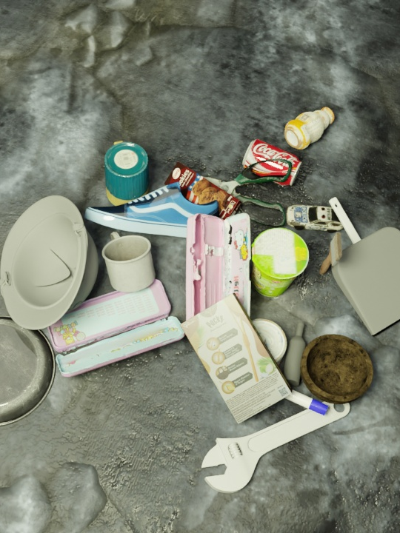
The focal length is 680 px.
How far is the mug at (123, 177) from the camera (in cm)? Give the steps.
Edges: (122, 141), (122, 204)
Actual size ≈ 11.8 cm
Apparent size = 204 - 141 = 63 px
Depth = focal length × actual size / apparent size = 680 × 11.8 / 63 = 127.4 cm
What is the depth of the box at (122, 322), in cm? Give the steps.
Edges: (52, 347), (171, 305)
Actual size ≈ 21.3 cm
Apparent size = √((171 - 52)² + (347 - 305)²) = 126 px
Depth = focal length × actual size / apparent size = 680 × 21.3 / 126 = 115.0 cm
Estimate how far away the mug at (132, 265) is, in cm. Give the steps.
Edges: (128, 235), (128, 292)
Actual size ≈ 10.1 cm
Apparent size = 292 - 235 = 57 px
Depth = focal length × actual size / apparent size = 680 × 10.1 / 57 = 120.5 cm
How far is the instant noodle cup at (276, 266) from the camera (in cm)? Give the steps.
Edges: (276, 227), (276, 296)
Actual size ≈ 12.2 cm
Apparent size = 296 - 227 = 69 px
Depth = focal length × actual size / apparent size = 680 × 12.2 / 69 = 120.2 cm
